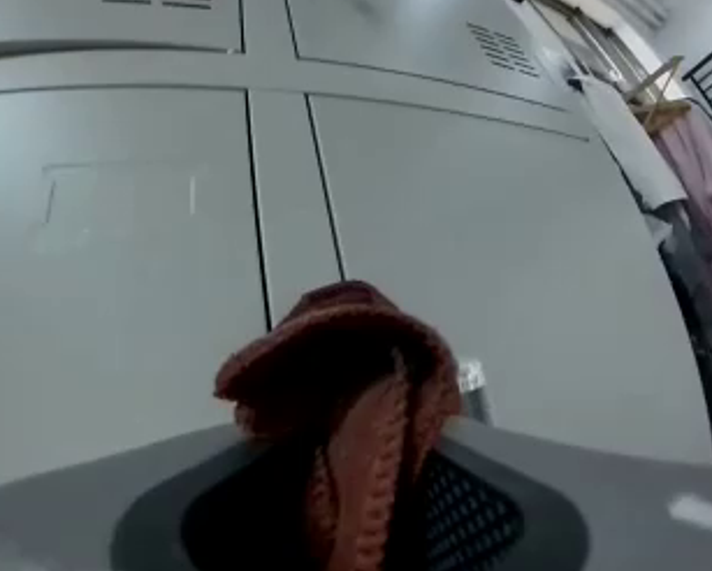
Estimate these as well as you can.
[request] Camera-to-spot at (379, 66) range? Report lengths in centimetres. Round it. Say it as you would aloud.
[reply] Twenty centimetres.
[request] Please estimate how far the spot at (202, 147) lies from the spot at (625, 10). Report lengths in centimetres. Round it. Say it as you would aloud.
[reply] Six hundred twenty-nine centimetres.
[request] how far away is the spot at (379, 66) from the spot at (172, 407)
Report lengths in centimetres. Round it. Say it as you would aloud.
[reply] Twenty-two centimetres.
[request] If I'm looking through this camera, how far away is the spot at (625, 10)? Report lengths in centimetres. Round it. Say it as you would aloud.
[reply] Three hundred thirty-seven centimetres.
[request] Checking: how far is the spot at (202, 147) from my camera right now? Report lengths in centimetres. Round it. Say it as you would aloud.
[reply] Fourteen centimetres.
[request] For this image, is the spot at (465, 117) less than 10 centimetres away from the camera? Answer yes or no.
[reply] No.
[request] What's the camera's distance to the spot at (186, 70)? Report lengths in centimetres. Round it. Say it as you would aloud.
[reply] Fifteen centimetres.
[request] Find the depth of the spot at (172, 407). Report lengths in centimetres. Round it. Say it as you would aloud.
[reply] Eleven centimetres.
